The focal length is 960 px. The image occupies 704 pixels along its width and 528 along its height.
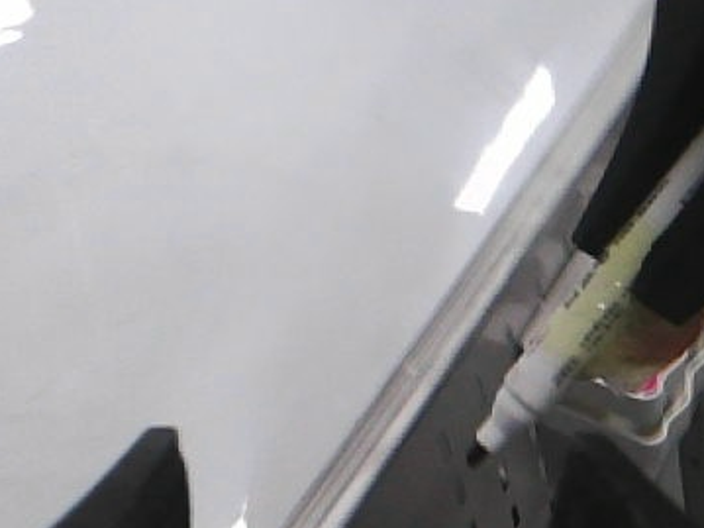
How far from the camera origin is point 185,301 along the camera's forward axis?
0.374m

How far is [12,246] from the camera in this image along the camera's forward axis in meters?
0.358

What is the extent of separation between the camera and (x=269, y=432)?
36.8 cm

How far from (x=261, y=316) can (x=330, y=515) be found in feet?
0.261

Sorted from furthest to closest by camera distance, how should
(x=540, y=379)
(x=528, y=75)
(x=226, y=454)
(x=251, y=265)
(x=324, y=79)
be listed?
(x=528, y=75) > (x=324, y=79) > (x=251, y=265) > (x=226, y=454) > (x=540, y=379)

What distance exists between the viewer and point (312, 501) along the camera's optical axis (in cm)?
36.3

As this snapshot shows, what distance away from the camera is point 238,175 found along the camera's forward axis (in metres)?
0.400

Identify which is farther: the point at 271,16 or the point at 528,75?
the point at 528,75

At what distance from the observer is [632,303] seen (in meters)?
0.236

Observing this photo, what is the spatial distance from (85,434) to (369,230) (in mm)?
143

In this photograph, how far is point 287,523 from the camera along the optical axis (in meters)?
0.357

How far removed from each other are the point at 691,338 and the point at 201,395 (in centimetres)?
18.7

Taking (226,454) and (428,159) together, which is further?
(428,159)

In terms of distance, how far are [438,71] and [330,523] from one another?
21.6cm

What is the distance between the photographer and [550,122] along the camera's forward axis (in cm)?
47.1

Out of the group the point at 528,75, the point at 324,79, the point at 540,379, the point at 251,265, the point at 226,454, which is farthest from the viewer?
the point at 528,75

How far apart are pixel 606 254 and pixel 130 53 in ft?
0.790

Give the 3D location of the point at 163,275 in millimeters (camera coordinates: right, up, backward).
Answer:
(-72, -4, -374)

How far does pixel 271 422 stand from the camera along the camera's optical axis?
1.211 feet

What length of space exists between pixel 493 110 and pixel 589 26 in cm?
8.8

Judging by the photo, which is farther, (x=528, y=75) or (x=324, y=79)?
(x=528, y=75)

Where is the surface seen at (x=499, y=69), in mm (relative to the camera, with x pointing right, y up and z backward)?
(72, 96, -471)

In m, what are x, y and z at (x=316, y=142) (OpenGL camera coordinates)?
(-0.015, 0.053, -0.419)
